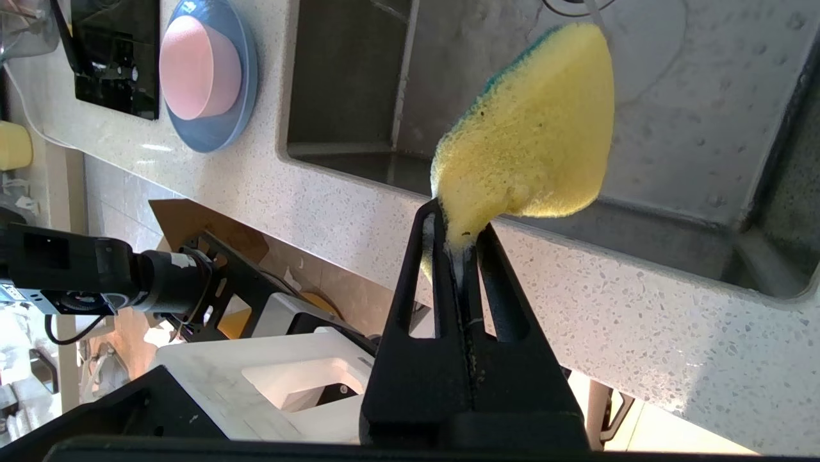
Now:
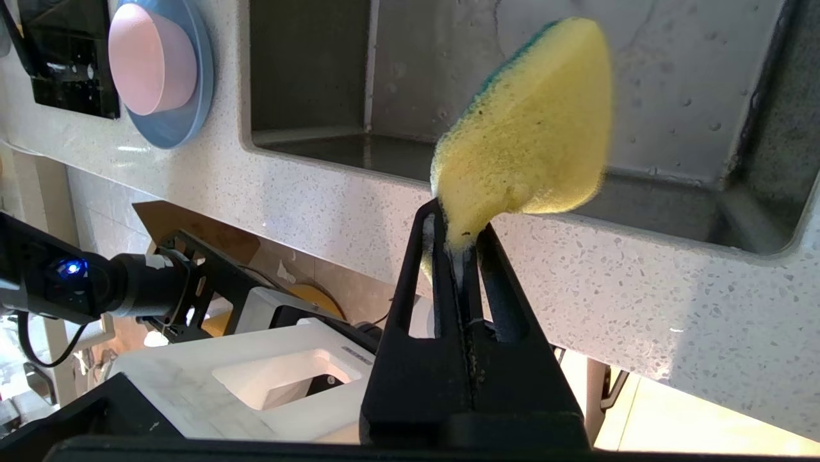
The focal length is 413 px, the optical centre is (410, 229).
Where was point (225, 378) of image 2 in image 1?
[253, 379]
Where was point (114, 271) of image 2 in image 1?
[138, 267]
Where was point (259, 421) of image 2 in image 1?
[286, 422]
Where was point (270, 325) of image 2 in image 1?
[288, 330]
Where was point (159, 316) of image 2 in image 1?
[177, 313]
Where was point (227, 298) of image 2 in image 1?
[246, 301]
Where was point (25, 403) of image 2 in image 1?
[24, 389]
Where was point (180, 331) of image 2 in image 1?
[196, 330]
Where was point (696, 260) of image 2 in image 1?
[715, 299]
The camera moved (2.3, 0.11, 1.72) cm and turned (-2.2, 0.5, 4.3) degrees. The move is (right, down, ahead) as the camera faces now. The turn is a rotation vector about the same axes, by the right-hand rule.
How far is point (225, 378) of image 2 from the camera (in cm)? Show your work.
Same point in image 1: (253, 379)
Lens distortion: small
With the camera's turn undone = (253, 379) rotated by (2.2, -0.5, -4.3) degrees = (262, 373)
Parallax in x = 262 - 225 = 37 px
Pixels from centre = 262 - 410 = -148 px
Depth = (focal length * move right - pixels from centre * move ahead) / parallax = (413 * 2.3 - (-148) * 1.72) / 37 = (949.9 - (-254.56)) / 37 = 1204.46 / 37 = 32.6 cm
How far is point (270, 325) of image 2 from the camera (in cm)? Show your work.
Same point in image 1: (288, 330)
Lens distortion: small
With the camera's turn undone = (288, 330) rotated by (2.2, -0.5, -4.3) degrees = (292, 322)
Parallax in x = 292 - 270 = 22 px
Pixels from centre = 292 - 410 = -118 px
Depth = (focal length * move right - pixels from centre * move ahead) / parallax = (413 * 2.3 - (-118) * 1.72) / 22 = (949.9 - (-202.96)) / 22 = 1152.86 / 22 = 52.4 cm
